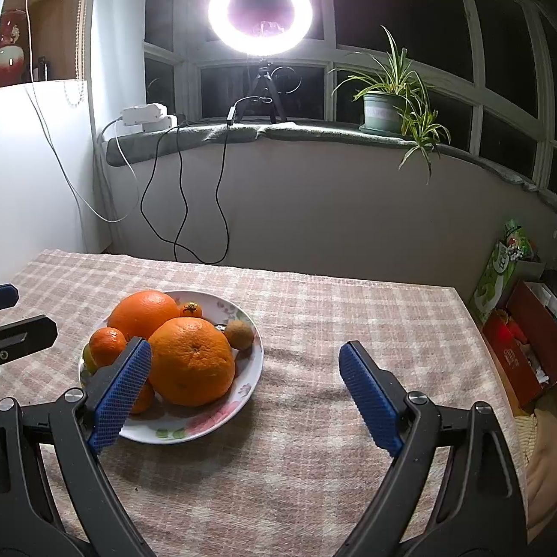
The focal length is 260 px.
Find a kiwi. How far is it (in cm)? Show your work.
Location: (239, 334)
Edge pixels: (232, 320), (248, 348)
Size in pixels = √((248 - 232)² + (348 - 320)²) = 32 px
Real size ≈ 2.8 cm
Distance from the camera = focal length · real size / size in pixels = 260 · 2.8 / 32 = 22.8 cm
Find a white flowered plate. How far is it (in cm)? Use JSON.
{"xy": [198, 423], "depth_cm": 17.1}
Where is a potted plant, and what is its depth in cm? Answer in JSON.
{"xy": [387, 107], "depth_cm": 46.1}
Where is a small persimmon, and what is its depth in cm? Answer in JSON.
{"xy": [191, 309], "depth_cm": 25.6}
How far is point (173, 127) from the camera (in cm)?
55.6
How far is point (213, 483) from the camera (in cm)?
14.7
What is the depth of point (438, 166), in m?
0.462
